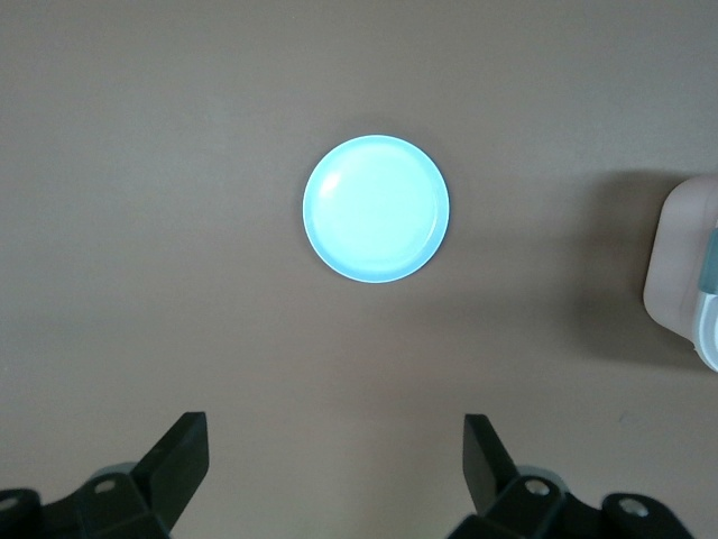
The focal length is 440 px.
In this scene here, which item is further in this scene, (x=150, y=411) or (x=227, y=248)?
(x=150, y=411)

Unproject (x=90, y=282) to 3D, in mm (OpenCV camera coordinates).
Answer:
(-374, 11, 592)

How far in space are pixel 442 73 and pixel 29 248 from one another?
0.595 metres

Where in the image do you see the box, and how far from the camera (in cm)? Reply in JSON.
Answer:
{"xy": [682, 274], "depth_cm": 48.4}

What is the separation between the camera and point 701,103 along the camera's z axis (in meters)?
0.539

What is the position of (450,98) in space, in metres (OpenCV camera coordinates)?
(0.110, -0.221, 0.544)

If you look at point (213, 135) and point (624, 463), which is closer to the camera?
point (213, 135)

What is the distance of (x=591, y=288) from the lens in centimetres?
57.9

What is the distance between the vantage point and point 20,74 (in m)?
0.549

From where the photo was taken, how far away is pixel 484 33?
0.530 meters

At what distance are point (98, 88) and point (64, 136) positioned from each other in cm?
7.8

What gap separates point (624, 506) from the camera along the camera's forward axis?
0.096m

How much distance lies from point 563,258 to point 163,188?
21.13 inches

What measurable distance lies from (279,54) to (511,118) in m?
0.301

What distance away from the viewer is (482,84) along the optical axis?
1.772 ft

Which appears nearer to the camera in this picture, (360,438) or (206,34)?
(206,34)

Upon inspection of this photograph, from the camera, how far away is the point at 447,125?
54.9 cm

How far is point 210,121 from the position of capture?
55.4 cm
